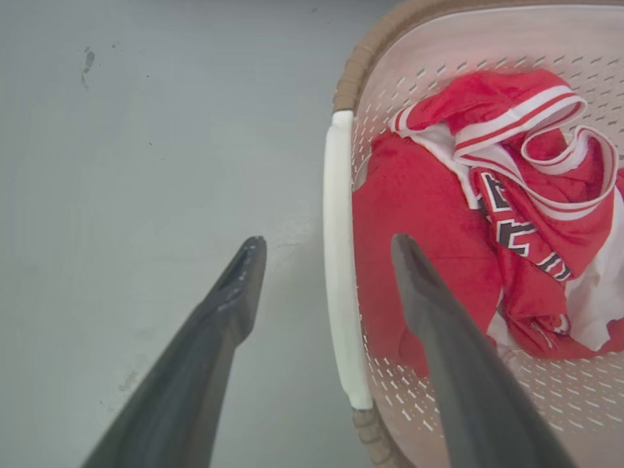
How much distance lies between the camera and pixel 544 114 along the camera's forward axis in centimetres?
20.1

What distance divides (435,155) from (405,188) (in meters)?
0.036

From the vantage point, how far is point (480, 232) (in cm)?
24.3

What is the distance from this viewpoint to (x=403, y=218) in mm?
245

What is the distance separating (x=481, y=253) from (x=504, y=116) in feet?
0.340

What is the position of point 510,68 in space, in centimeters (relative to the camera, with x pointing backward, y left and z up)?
(-20.8, -14.1, 11.8)

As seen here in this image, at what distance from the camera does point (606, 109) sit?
0.753 ft

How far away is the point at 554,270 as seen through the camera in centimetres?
22.4

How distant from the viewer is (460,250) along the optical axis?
0.241 meters

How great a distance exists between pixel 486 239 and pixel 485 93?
0.111 meters

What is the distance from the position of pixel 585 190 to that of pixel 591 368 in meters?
0.146

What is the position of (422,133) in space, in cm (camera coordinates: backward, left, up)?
(-24.3, -8.8, 8.0)

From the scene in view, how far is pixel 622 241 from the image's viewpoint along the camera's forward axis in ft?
0.835

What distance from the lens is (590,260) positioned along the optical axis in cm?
22.3

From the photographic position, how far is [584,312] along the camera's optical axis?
0.820 ft

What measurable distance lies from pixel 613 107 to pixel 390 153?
0.186 m

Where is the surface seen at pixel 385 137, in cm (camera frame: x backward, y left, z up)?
(-24.9, -5.9, 7.8)

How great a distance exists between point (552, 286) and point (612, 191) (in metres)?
0.082
